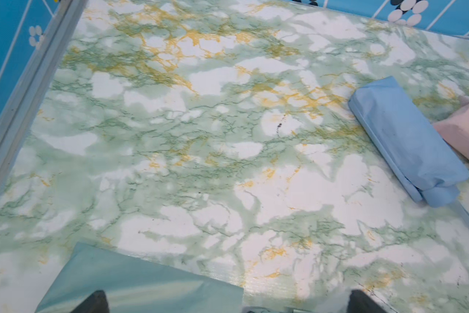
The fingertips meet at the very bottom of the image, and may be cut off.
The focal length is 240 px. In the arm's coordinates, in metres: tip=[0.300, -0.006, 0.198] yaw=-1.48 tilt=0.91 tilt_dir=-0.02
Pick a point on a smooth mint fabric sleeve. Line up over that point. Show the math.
Smooth mint fabric sleeve: at (175, 310)
Where the gripper would land: (199, 293)
Error right in the image ≈ -0.021 m
Error up in the image ≈ -0.013 m
Image right, in the arm's axes = (cos(yaw), sin(yaw)) = (cos(-1.48), sin(-1.48)) = (0.091, -0.996)
Image up, in the arm's axes = (-sin(yaw), cos(yaw)) = (0.996, 0.091)
Move = error right × image right + error up × image up = -0.021 × (0.091, -0.996) + (-0.013) × (0.996, 0.091) = (-0.015, 0.020) m
Target = tip + move = (0.300, -0.006) + (-0.015, 0.020) = (0.285, 0.014) m
Length of the move = √((-0.015)² + 0.020²) = 0.025 m
Lined up before the move (within 0.02 m)? 0.025 ≥ 0.02, so no
